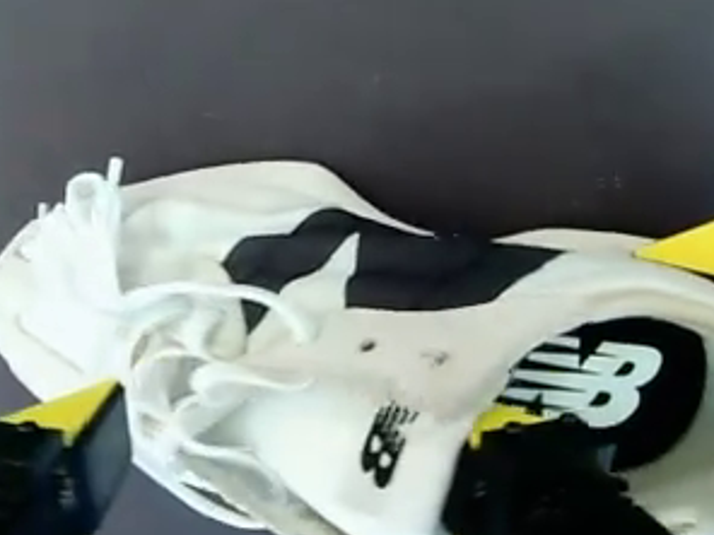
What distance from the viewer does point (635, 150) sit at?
0.178 metres

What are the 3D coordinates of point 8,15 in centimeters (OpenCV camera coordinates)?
(-17.9, -12.8, 19.6)

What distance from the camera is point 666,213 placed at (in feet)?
0.591

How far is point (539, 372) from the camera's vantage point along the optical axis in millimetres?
158

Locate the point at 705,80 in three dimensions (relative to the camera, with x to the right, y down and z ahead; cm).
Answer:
(15.1, -7.0, 16.8)

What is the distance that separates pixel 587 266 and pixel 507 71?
0.308 ft

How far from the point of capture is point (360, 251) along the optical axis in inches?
5.34

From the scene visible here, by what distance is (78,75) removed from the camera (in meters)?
0.197

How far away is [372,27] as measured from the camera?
0.593 ft

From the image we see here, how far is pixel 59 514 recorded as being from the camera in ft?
0.222

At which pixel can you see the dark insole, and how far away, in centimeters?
[606,386], 15.4 centimeters

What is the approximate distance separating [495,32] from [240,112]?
10.6 centimetres

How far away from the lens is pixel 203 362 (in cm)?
12.3

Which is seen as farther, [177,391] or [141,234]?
[141,234]

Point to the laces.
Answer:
(196, 353)

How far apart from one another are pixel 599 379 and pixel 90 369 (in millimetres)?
161

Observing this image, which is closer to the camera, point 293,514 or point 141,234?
point 293,514

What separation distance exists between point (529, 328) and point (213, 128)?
147 millimetres

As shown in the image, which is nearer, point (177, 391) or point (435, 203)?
point (177, 391)

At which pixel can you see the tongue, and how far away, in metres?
[355, 437], 0.093 metres
